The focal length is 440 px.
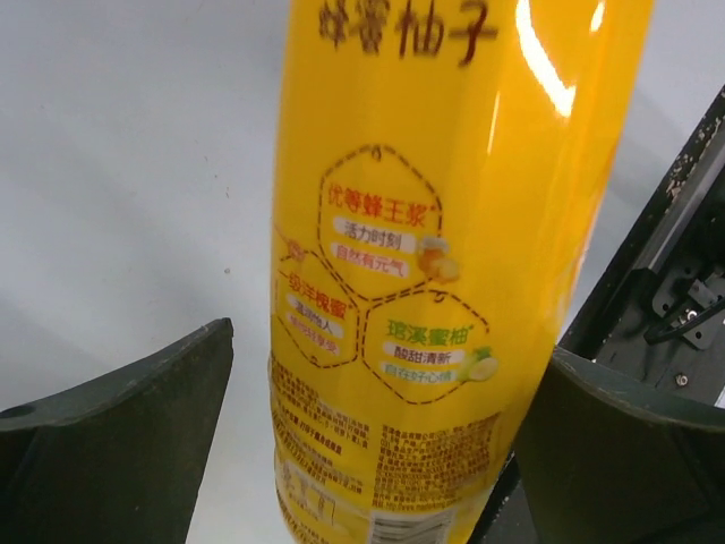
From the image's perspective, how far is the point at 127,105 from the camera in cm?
32.4

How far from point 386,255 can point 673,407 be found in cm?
5.9

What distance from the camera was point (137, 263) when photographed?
0.319 m

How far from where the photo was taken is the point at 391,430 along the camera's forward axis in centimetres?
9.1

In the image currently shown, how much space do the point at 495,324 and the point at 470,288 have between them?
0.011 meters

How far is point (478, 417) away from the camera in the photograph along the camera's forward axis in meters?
0.093

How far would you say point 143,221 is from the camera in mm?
321

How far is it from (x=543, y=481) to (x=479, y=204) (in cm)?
8.0

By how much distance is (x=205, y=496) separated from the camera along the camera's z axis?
316 millimetres

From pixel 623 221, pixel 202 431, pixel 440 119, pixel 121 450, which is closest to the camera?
pixel 440 119

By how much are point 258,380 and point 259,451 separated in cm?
5.2

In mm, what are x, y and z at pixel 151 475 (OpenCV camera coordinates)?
(-47, 44, 97)

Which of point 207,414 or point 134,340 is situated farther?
point 134,340

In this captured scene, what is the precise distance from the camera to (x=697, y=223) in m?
0.397

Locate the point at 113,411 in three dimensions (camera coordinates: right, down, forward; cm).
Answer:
(-4.7, 2.5, 8.1)

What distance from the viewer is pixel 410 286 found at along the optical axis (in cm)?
7.4

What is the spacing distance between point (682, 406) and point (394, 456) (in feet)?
0.183

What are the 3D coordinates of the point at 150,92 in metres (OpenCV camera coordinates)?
(-0.161, -0.136, 0.327)

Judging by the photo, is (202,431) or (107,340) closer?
(202,431)

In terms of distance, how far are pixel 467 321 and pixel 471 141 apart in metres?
0.031

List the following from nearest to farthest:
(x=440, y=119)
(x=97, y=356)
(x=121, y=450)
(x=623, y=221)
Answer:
(x=440, y=119) < (x=121, y=450) < (x=97, y=356) < (x=623, y=221)

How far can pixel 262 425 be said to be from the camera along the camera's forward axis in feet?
1.071

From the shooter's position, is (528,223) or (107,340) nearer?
(528,223)
